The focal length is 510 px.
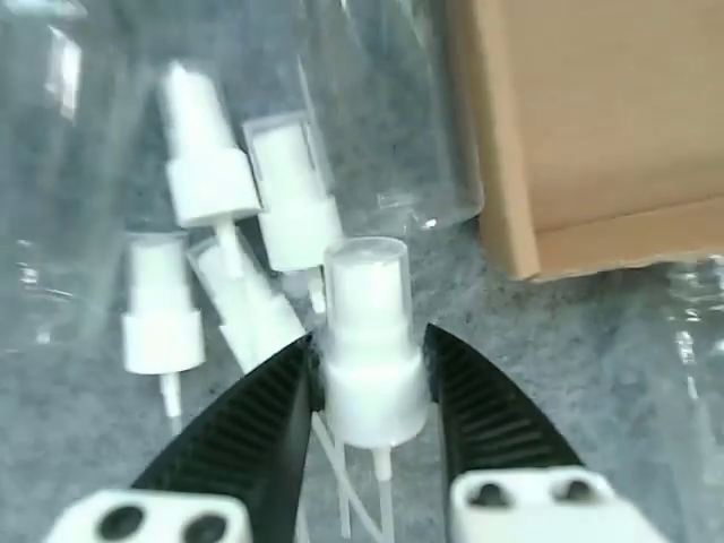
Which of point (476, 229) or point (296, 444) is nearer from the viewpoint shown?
point (296, 444)

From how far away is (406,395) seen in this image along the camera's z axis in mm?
116

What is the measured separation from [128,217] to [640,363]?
0.17 meters

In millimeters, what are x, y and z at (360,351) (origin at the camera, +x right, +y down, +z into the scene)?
(0, 18, 114)

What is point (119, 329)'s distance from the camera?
0.551 feet

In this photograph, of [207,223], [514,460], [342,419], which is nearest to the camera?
[514,460]

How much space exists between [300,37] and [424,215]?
0.06m

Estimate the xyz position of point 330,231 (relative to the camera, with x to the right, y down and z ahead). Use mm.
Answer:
(-8, -11, 142)

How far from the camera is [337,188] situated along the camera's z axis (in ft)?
0.50

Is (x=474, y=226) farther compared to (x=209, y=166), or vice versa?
(x=474, y=226)

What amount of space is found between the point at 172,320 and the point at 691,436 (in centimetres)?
17.5

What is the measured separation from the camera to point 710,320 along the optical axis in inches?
6.43

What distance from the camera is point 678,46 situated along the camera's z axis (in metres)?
0.14

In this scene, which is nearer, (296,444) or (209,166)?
(296,444)

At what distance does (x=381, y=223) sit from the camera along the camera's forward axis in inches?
6.13

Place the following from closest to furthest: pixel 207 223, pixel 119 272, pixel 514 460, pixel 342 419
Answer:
pixel 514 460
pixel 342 419
pixel 207 223
pixel 119 272

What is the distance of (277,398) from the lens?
10.5cm

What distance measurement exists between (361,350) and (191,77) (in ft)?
0.28

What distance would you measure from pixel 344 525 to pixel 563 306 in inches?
4.38

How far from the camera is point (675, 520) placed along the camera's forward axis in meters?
0.18

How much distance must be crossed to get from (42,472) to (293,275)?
0.395ft

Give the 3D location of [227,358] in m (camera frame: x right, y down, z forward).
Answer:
(-0.044, 0.029, 0.170)

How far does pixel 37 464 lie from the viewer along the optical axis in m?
0.18
